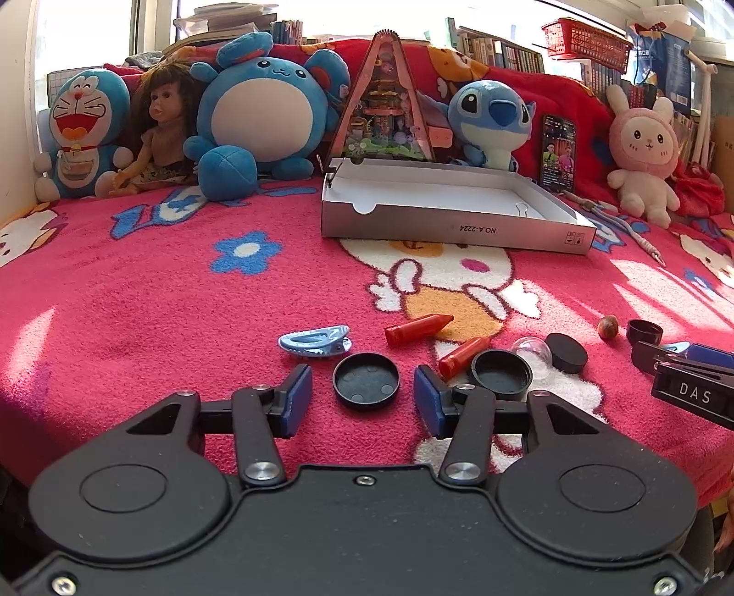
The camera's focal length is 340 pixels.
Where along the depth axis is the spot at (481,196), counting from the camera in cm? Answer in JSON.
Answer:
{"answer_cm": 47.5}
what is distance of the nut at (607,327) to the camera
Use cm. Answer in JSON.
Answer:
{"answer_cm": 20.9}
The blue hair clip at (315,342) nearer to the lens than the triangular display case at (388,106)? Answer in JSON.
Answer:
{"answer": true}
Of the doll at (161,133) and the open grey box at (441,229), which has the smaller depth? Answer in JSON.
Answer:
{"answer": "open grey box"}
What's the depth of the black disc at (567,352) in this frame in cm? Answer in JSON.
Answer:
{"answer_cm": 19.0}
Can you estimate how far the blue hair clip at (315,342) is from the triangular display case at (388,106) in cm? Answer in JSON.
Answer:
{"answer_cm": 44.4}
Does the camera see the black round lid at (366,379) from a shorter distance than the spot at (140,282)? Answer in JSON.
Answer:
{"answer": true}
